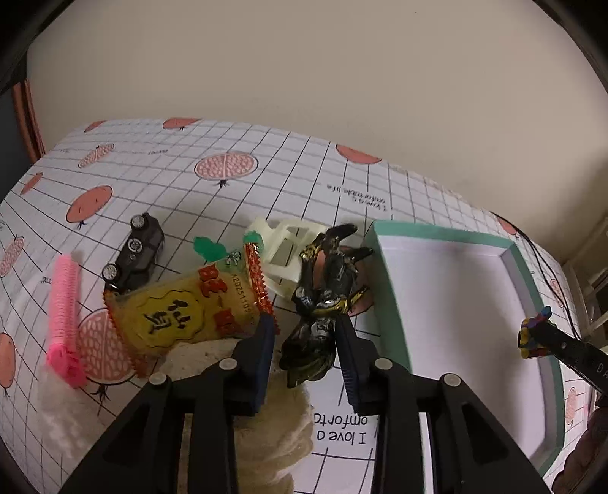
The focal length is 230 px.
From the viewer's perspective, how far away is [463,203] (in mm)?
283

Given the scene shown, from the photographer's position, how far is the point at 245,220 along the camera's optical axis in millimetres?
195

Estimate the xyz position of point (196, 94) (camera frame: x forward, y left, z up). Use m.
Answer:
(0.291, 0.180, 0.284)

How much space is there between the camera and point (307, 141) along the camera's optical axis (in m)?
0.291

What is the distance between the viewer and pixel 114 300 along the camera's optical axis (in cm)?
10.3

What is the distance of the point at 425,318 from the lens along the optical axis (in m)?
0.162

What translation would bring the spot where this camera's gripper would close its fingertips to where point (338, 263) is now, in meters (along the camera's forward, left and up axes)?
(0.005, -0.021, 0.034)

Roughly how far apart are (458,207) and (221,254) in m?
0.311

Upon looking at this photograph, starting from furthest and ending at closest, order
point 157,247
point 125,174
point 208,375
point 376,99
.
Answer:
point 376,99 > point 125,174 > point 157,247 > point 208,375

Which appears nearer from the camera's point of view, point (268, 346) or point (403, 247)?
point (268, 346)

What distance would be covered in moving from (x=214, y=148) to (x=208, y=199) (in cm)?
10.3

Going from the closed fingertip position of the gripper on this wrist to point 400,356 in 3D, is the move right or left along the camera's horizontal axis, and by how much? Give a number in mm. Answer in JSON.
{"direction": "right", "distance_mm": 59}

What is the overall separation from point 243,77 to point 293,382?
397 millimetres

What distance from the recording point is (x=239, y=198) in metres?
0.210

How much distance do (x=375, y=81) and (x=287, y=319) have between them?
333mm

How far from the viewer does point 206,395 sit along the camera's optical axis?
62 mm

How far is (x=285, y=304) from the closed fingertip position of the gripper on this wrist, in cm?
2.9

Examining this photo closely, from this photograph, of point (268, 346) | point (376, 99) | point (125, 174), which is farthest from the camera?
point (376, 99)

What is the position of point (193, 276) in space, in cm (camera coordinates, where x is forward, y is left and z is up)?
(11.8, 5.9, -0.8)

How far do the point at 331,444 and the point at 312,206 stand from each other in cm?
19.6

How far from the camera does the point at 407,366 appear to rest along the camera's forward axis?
0.115m

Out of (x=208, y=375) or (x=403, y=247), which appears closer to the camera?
(x=208, y=375)

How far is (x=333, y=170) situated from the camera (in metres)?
0.260

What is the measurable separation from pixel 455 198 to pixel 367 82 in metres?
0.215

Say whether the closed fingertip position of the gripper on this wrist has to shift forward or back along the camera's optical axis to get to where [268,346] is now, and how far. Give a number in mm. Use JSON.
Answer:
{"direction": "back", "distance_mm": 38}

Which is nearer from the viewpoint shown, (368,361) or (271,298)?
(368,361)

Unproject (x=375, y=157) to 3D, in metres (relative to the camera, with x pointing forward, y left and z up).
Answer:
(0.298, -0.104, 0.147)
